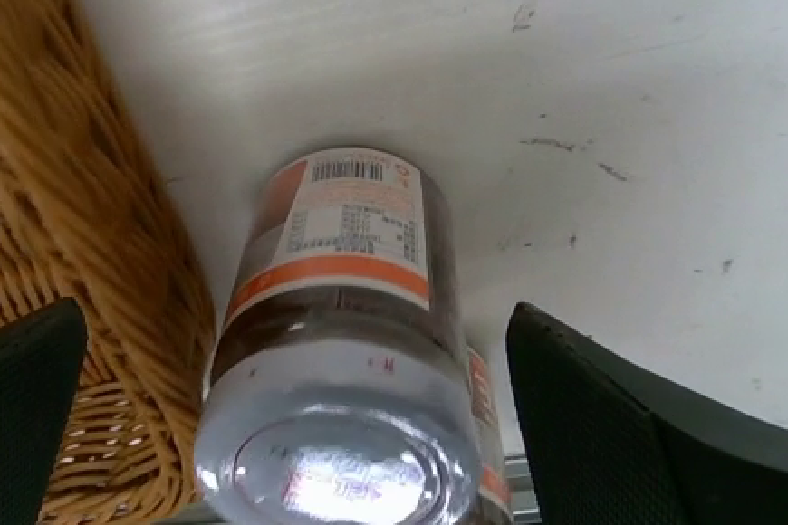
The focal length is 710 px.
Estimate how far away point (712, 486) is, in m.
0.069
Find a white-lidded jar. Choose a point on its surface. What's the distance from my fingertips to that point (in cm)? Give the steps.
Where the fingertips would meet: pixel (294, 317), depth ~ 14.9 cm
White-lidded jar: pixel (337, 444), depth ~ 14.1 cm
Ahead = object depth - fingertip depth = 14.1 - 14.9 = -0.8 cm
Right of the fingertips ~ 0.9 cm
Down from the fingertips ~ 2.4 cm
Distance = sqrt(ahead**2 + right**2 + down**2) = sqrt((-0.8)**2 + 0.9**2 + 2.4**2) = 2.7 cm
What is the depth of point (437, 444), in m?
0.140
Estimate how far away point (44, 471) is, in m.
0.128
